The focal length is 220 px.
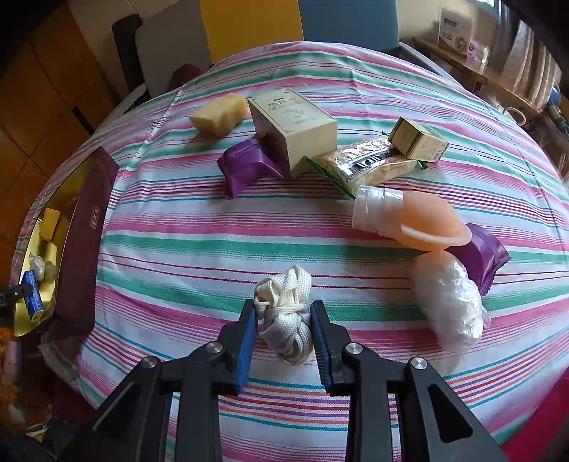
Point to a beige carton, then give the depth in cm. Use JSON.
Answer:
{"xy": [294, 126], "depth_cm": 16.2}

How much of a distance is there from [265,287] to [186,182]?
0.171 meters

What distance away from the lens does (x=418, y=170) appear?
0.185 m

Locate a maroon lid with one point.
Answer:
(83,242)

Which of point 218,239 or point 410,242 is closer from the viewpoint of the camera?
point 410,242

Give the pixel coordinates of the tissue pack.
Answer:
(34, 300)

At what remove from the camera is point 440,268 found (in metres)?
0.112

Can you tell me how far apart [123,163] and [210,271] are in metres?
0.289

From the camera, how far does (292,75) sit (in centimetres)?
27.6

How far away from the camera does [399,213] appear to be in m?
0.129

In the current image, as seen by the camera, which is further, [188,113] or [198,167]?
[188,113]

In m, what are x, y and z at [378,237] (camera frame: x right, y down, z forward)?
(0.075, -0.009, 0.161)

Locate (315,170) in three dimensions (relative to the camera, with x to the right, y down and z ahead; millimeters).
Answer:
(32, -75, 200)

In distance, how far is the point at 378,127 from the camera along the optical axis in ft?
0.728

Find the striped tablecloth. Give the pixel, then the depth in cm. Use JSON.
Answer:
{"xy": [199, 248], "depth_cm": 17.8}

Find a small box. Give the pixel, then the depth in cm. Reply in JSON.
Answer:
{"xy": [418, 140], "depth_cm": 14.5}

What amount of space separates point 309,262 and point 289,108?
0.145m

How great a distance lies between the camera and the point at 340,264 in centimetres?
15.6

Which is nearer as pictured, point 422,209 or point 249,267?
point 422,209

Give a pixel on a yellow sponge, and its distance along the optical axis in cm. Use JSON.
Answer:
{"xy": [218, 113], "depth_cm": 21.7}

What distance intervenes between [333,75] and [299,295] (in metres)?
0.356

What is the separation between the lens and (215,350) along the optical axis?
72 millimetres

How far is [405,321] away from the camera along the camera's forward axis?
129mm
